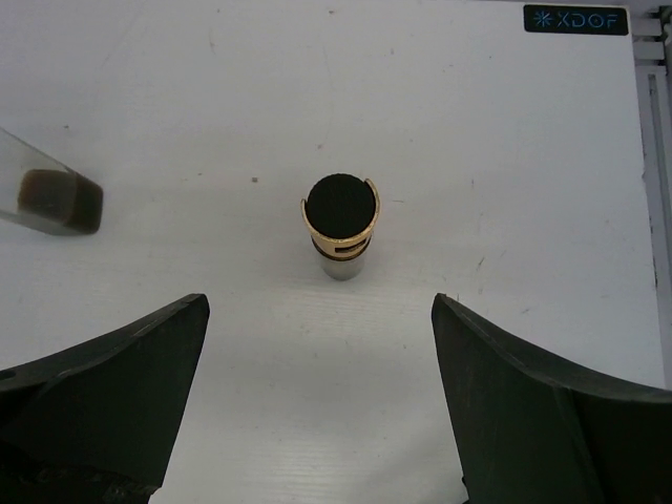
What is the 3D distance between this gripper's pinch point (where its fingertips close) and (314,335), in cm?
23.4

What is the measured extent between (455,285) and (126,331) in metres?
0.322

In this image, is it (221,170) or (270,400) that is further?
(221,170)

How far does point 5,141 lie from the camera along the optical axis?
11.98 inches

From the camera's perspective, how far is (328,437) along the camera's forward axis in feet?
1.187

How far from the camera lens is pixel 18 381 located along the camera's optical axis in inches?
2.83

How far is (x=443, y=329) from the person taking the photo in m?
0.136

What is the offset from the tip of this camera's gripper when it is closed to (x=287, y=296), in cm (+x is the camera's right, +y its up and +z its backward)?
(-3.9, -1.9, -23.4)

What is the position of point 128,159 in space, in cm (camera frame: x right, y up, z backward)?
(-20.8, 9.9, -40.9)

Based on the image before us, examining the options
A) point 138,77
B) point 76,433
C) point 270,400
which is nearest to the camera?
point 76,433

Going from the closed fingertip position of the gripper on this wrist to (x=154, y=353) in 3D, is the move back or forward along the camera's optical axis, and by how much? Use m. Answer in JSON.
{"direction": "back", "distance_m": 0.041}

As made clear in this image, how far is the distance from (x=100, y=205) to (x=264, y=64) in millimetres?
216

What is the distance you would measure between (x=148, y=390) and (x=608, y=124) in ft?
1.545

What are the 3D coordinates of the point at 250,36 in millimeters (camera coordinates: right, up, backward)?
(-90, 234, -429)

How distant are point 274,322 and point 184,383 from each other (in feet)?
0.821

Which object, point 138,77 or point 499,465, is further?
point 138,77

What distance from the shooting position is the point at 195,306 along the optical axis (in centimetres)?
14.1

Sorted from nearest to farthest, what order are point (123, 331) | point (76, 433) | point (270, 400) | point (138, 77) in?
point (76, 433), point (123, 331), point (270, 400), point (138, 77)

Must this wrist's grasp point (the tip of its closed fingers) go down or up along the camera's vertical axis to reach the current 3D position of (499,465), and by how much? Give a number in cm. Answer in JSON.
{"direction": "down", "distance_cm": 3.0}

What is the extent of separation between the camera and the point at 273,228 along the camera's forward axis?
1.294 feet

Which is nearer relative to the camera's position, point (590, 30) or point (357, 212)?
point (357, 212)

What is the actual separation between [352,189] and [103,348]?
145mm

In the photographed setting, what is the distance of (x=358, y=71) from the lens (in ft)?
1.379

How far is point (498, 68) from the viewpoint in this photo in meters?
0.419

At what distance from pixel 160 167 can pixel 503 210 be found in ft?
1.112

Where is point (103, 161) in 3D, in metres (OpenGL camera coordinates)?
(-0.234, 0.098, -0.409)

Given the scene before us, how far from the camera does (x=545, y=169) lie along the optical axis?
0.400 meters
